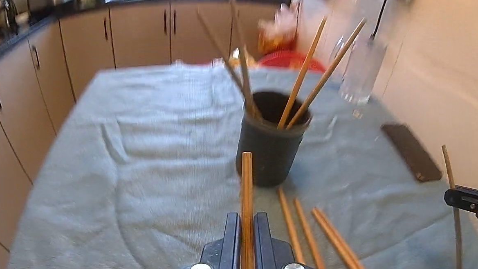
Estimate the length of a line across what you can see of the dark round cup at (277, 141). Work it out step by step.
True size ≈ 7.1 cm
Endpoints: (241, 127), (297, 150)
Size in the image = √((297 − 241)² + (150 − 127)²) = 61 px
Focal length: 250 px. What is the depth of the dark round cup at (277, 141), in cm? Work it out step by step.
Depth = focal length × true size / size in the image = 250 × 7.1 / 61 = 29.1 cm
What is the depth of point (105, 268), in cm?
21.3
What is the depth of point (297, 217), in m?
0.299
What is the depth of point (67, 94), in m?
1.312
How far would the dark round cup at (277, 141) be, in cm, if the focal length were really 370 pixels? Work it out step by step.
Depth = focal length × true size / size in the image = 370 × 7.1 / 61 = 43.1 cm
